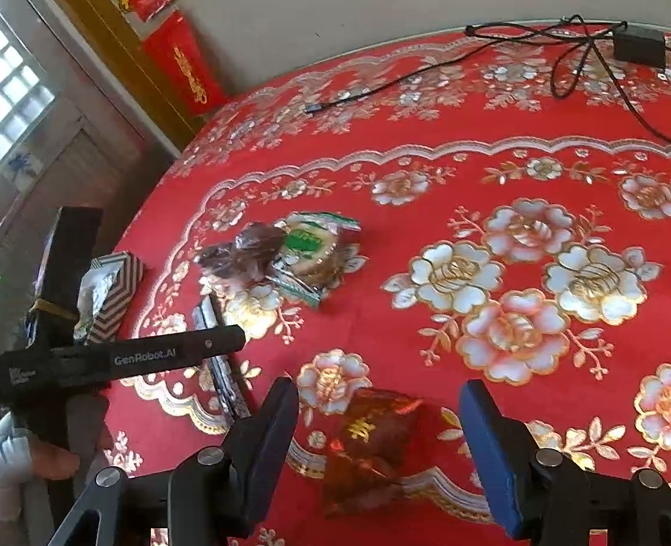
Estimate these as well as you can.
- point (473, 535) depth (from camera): 13 cm
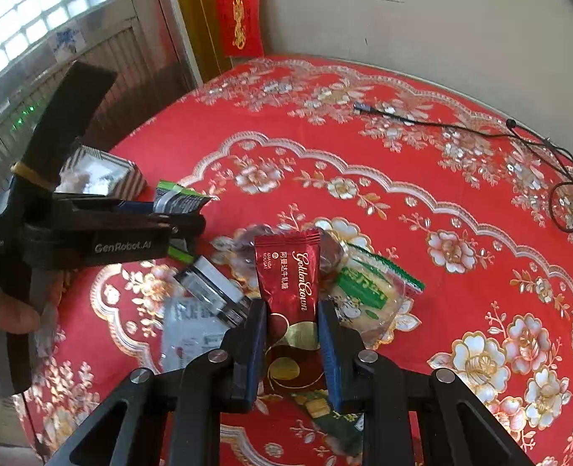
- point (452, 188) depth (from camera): 23 cm
